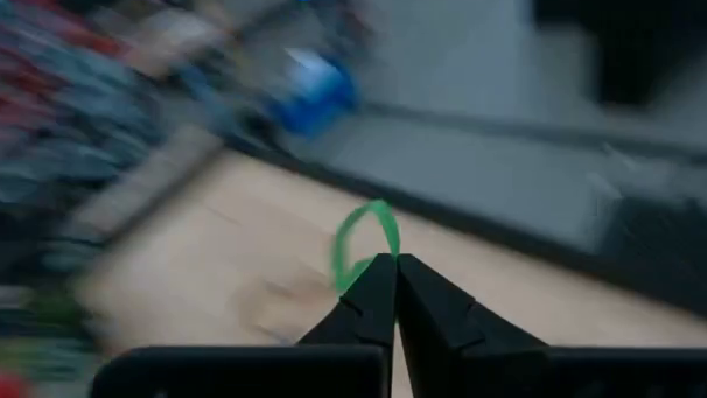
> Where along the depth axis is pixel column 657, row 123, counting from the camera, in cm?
124.0 cm
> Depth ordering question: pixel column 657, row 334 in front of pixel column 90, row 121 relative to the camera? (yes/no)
yes
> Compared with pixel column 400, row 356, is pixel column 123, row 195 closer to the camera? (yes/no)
no
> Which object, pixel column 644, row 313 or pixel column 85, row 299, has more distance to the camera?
pixel column 85, row 299
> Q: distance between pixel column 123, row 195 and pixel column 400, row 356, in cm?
58.9 cm
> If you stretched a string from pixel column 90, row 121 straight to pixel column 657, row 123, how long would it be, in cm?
241.1 cm
